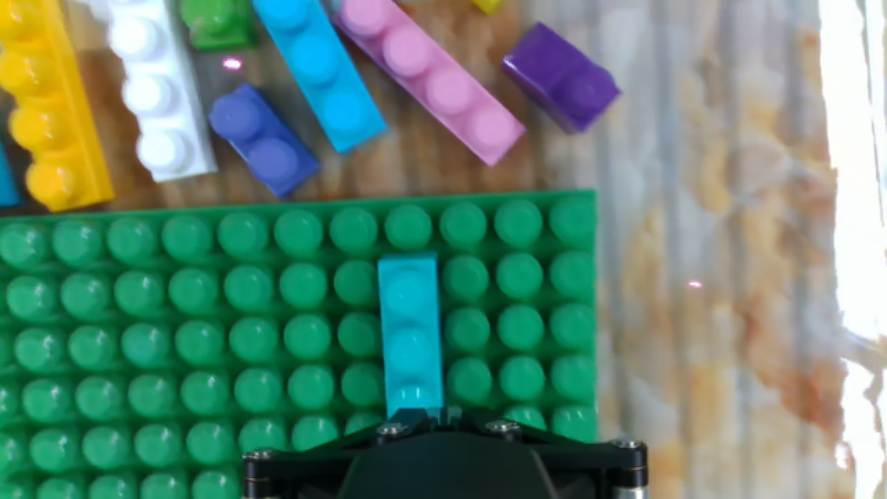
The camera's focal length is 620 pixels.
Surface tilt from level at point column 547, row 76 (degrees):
29°
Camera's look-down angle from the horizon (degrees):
82°
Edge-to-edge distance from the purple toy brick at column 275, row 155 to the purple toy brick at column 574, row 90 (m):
0.12 m
